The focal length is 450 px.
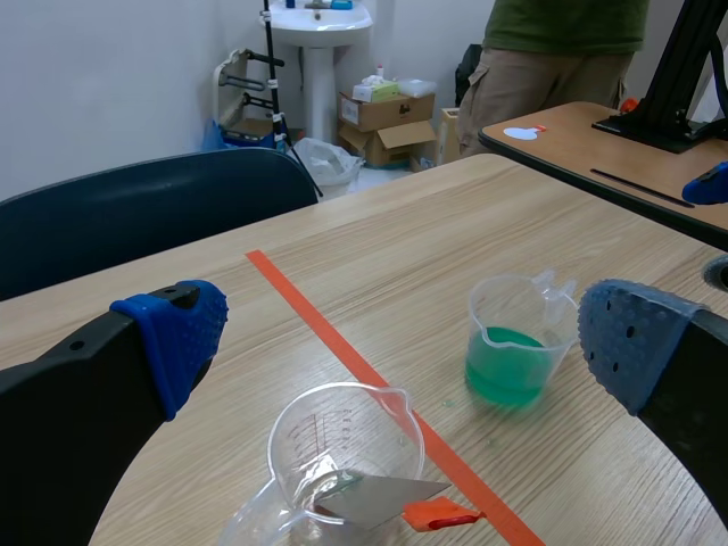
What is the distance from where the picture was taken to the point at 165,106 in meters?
1.583

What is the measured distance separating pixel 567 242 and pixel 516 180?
19.7cm

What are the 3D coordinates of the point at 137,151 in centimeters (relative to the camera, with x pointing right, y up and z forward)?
(-72.7, 41.1, 139.5)

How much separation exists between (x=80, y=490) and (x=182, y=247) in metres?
0.539

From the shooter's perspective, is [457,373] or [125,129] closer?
[457,373]

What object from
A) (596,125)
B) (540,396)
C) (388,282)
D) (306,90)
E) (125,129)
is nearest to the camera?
(540,396)

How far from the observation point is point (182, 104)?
1.741 metres

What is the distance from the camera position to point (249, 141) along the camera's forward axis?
6.952ft

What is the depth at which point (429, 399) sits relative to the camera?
1.302ft

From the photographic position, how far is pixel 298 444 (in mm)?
306

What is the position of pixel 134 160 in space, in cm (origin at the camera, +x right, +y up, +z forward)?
(-72.5, 37.7, 137.9)

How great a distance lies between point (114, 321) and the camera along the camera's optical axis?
0.083 meters

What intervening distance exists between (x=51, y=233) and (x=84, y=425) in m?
0.559

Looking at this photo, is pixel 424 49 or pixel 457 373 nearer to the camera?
pixel 457 373

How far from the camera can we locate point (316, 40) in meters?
2.088

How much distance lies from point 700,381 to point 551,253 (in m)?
0.548

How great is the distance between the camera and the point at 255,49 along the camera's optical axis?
2.194 meters

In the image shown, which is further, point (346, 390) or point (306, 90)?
point (306, 90)

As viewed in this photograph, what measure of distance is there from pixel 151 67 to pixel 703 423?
176.6 centimetres

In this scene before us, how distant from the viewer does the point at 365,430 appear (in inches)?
12.44

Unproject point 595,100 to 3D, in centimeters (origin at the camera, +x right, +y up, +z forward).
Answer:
(62.7, 50.0, 121.9)

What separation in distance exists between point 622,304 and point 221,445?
33.8 centimetres

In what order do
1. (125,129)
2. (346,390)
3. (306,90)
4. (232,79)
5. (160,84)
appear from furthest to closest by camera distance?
(306,90)
(232,79)
(160,84)
(125,129)
(346,390)
